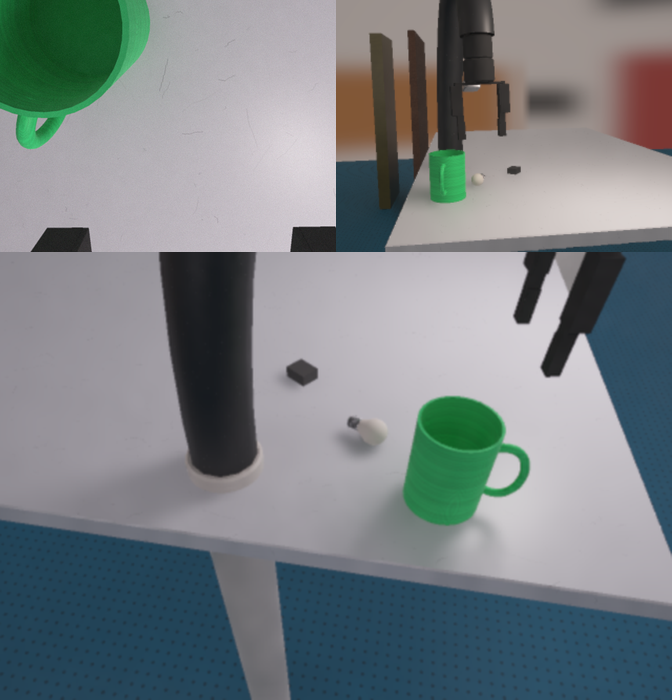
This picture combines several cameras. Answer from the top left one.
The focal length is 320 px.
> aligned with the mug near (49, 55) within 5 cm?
No.
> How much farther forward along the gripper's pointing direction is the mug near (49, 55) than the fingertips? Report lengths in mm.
140 mm.
